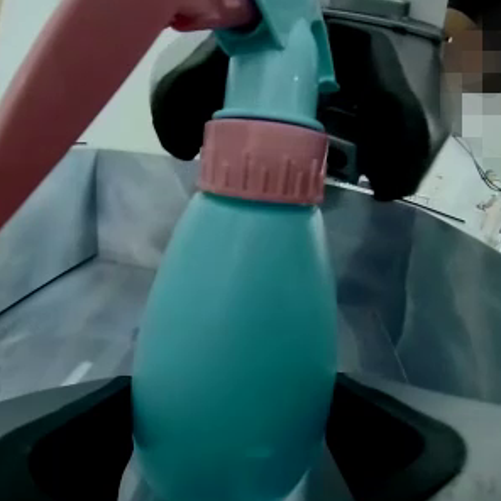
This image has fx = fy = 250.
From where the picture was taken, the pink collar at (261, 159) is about 0.055 metres away.
